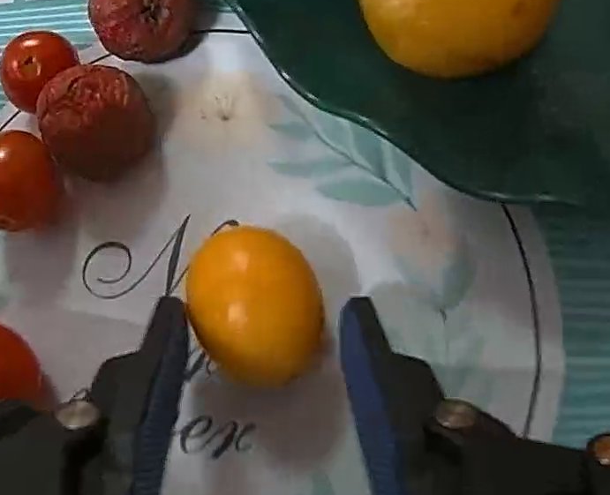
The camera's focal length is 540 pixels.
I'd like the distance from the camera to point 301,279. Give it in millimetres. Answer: 116 millimetres
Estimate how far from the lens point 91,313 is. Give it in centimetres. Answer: 14.4 centimetres
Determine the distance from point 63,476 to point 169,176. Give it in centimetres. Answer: 10.0 centimetres
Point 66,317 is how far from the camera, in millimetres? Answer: 144 millimetres
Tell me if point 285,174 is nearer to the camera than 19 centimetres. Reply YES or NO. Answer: YES
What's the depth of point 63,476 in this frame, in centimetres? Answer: 6.6 centimetres
